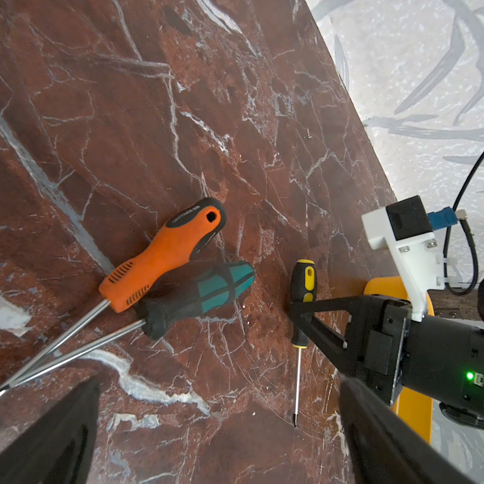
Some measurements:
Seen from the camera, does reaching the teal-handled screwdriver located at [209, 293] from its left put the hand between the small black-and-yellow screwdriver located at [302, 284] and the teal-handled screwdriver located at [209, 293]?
no
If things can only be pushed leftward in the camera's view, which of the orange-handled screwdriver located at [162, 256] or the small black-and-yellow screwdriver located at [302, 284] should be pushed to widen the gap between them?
the orange-handled screwdriver
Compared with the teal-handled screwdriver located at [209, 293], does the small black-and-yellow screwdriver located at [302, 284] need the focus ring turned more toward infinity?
yes
